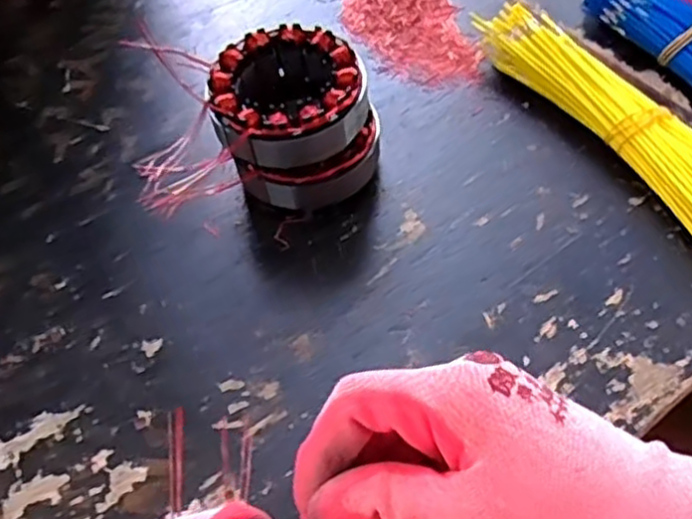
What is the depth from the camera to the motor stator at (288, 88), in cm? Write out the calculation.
Edge pixels: (207, 97), (368, 97)
Physical size across the line of sight ≈ 9.1 cm
Size in the image = 368 - 207 = 161 px
Focal length ≈ 720 px
Distance from the camera = focal length * physical size / size in the image = 720 * 9.1 / 161 = 40.7 cm
